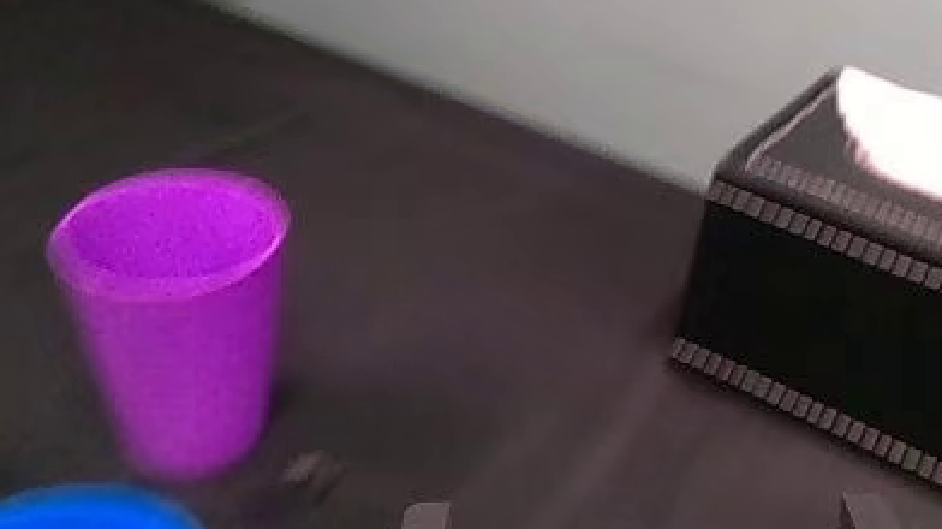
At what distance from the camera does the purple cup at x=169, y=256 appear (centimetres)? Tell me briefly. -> The camera is separated from the purple cup at x=169, y=256 by 31.6 cm.
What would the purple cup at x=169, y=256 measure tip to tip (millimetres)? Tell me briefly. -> The actual length of the purple cup at x=169, y=256 is close to 99 mm.
